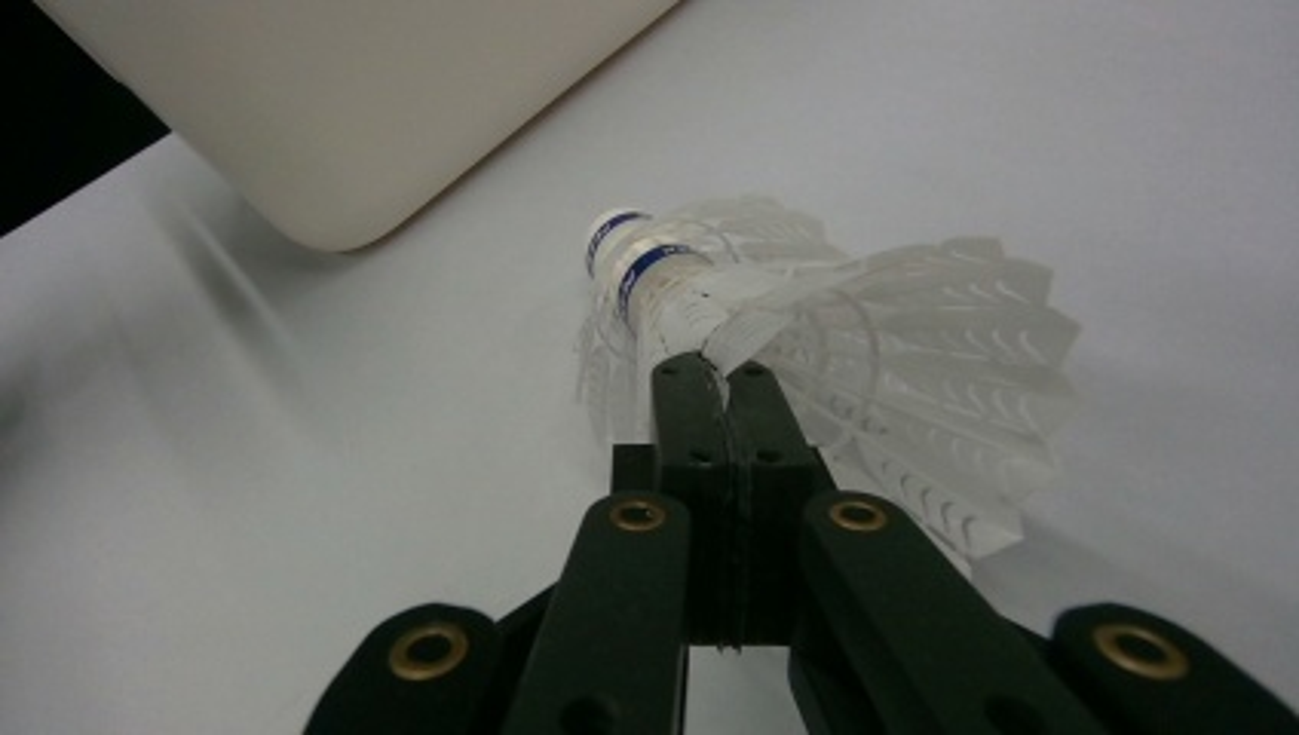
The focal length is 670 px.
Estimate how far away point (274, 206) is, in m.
0.235
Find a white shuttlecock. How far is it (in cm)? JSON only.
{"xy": [914, 341], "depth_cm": 11.8}
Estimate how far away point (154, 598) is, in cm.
18.4
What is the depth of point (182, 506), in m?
0.204
